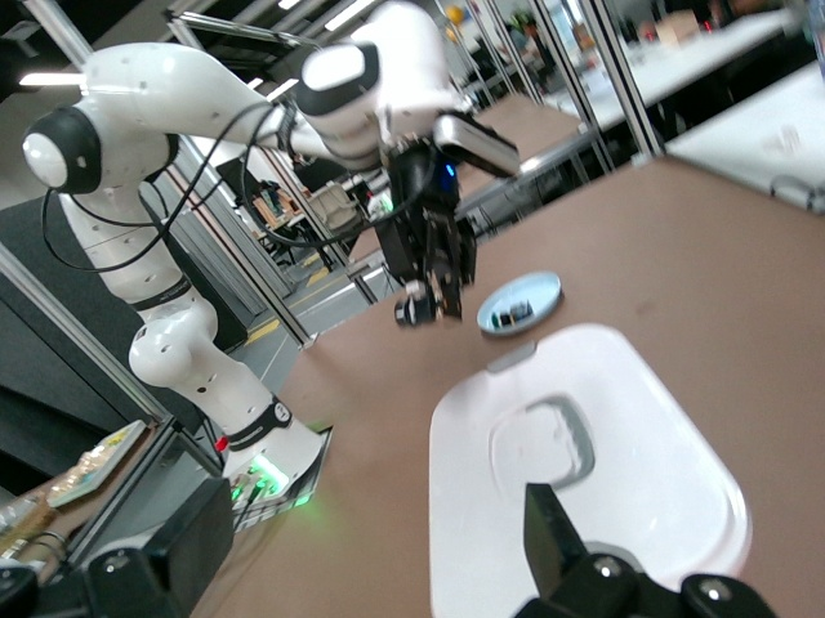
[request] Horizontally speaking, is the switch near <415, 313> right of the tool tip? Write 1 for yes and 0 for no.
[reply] 1
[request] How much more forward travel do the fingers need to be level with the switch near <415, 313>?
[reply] About 15.5 inches along the axis.
